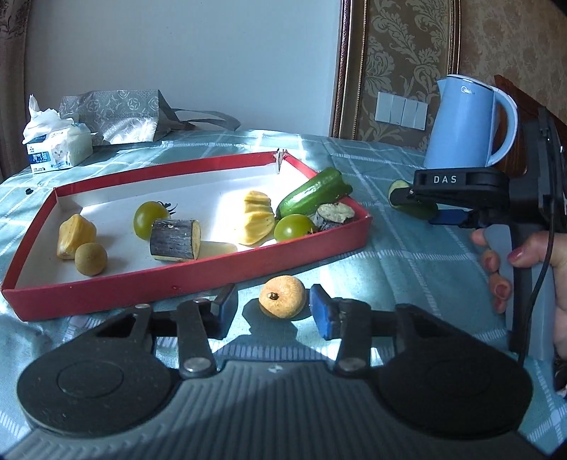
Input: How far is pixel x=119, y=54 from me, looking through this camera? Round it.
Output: The depth is 65 centimeters.
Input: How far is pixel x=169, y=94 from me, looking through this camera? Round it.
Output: The depth is 73 centimeters.
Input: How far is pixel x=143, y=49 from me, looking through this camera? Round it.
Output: The depth is 65 centimeters.
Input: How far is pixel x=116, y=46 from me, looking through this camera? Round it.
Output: The depth is 63 centimeters.
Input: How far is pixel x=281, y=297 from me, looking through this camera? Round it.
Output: The depth is 15 centimeters.
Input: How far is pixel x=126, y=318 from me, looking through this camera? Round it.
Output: The depth is 8 centimeters.
